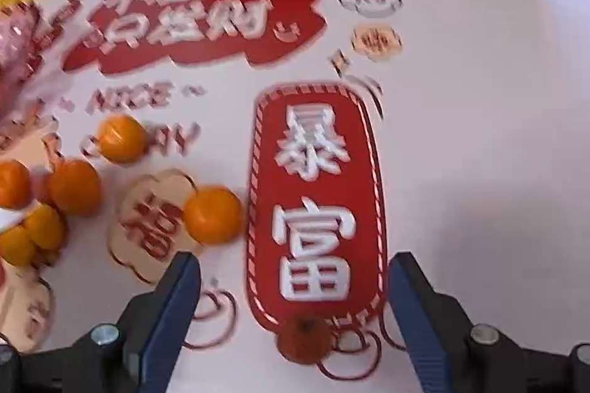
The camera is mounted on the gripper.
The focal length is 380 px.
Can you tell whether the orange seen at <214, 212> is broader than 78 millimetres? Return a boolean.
False
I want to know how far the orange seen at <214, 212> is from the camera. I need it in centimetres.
It's about 23.5 centimetres away.
